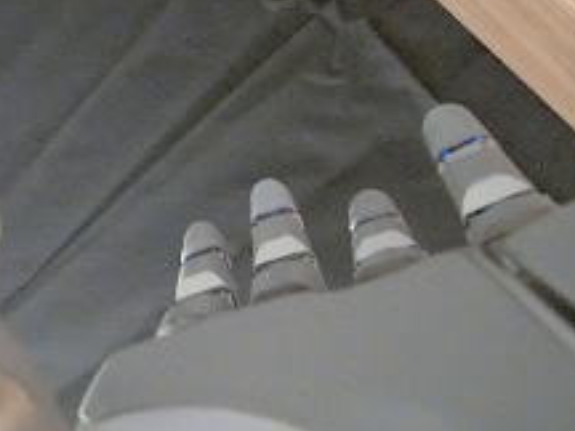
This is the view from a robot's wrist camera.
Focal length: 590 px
Query: How far apart are point <288, 9> and point <131, 134> in real space, point to point? Report lengths in millimetres.
Result: Close to 169 millimetres.
Query: Say the depth of point <30, 272>. Report lengths in millimetres.
Result: 547 millimetres or so.
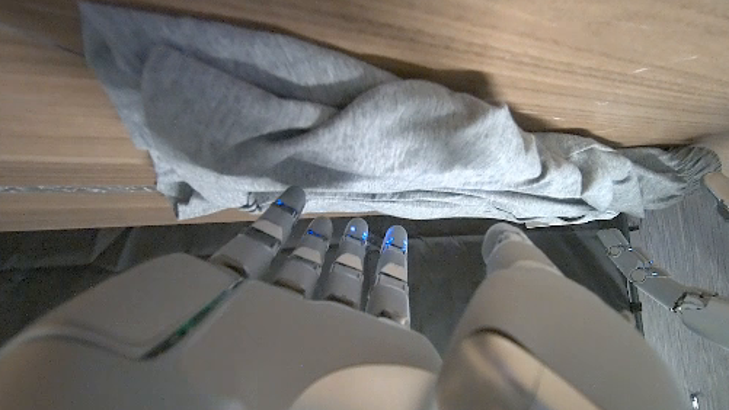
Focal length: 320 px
Query: How far apart are point <520, 77> and point <710, 103> in real space, point to point? Report lengths in millimetres.
Result: Close to 145 millimetres.
Query: Say the depth of point <654, 57>. Report lengths in millimetres.
Result: 134 millimetres or so.
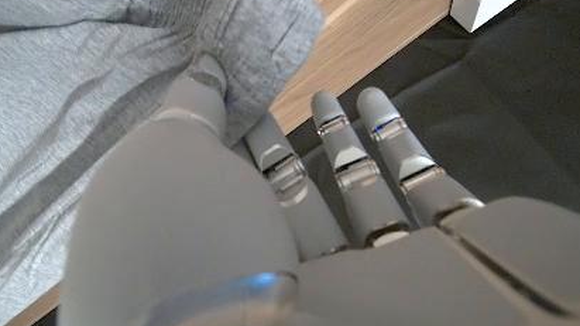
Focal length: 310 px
Query: How far apart are the shorts at pixel <0, 95> and point <299, 136> in real space, point to point? Report lengths in millimetres.
Result: Close to 427 millimetres.
Query: Say the depth of the shorts at pixel <0, 95>. Report lengths in millimetres.
Result: 189 millimetres or so.
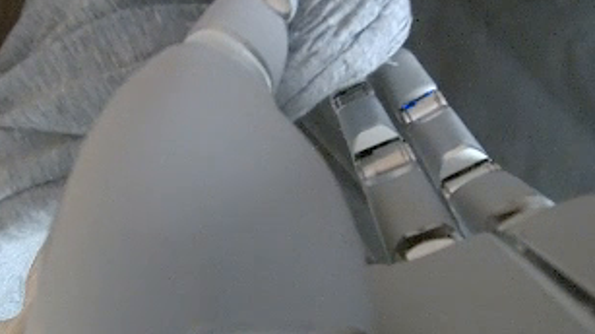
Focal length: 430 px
Query: How far apart are point <584, 22> and point <0, 214> in real space, point to point? Report lengths in millimetres.
Result: Close to 487 millimetres.
Query: Say the depth of point <4, 169>. Report lengths in millimetres.
Result: 134 millimetres or so.
